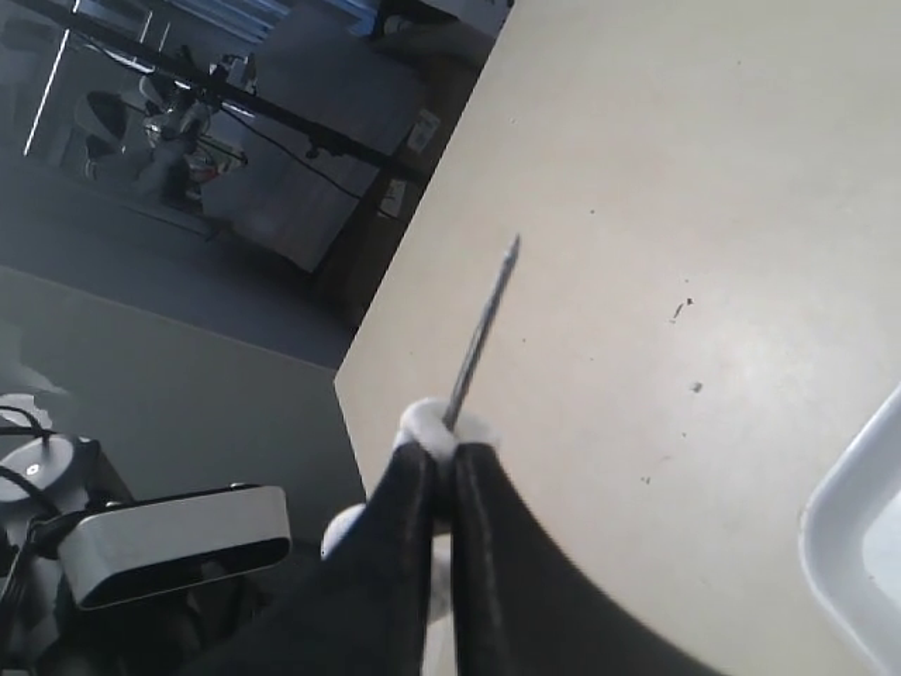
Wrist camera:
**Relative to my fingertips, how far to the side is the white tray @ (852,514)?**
Right 14.5 cm.

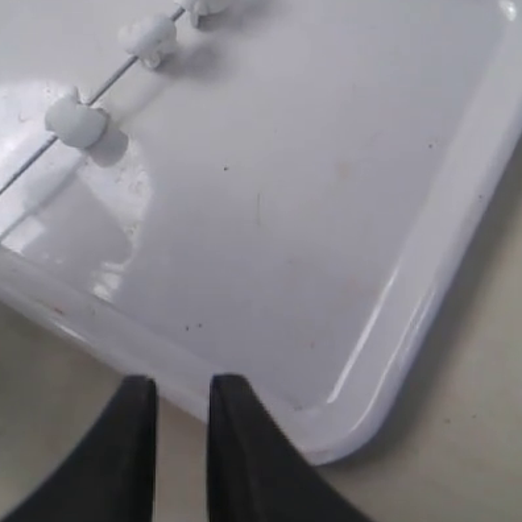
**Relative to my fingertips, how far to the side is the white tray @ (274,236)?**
Right 3.4 cm.

